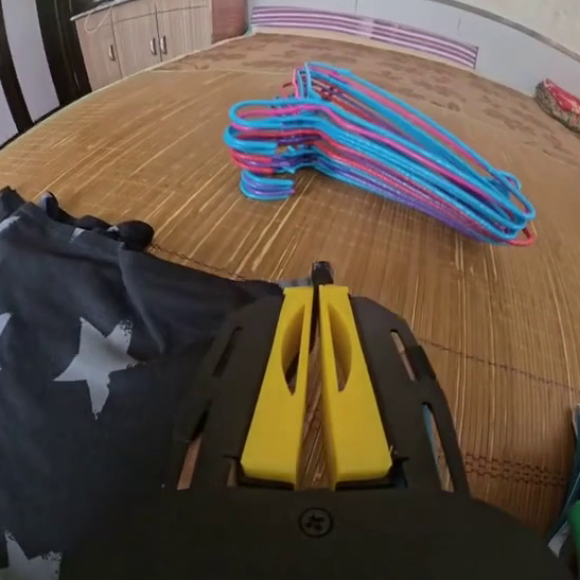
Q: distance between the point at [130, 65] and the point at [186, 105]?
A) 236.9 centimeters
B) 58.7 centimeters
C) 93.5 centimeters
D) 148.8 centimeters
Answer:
D)
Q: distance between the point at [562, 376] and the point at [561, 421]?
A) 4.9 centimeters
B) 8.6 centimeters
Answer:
A)
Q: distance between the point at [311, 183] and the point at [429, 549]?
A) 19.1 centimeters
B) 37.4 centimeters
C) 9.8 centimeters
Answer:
B)
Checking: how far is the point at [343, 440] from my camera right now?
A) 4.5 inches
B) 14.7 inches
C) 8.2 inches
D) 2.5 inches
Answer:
D)
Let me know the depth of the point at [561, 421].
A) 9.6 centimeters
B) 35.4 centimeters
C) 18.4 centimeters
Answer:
C)
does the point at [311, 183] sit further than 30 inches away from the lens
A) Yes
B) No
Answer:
B)
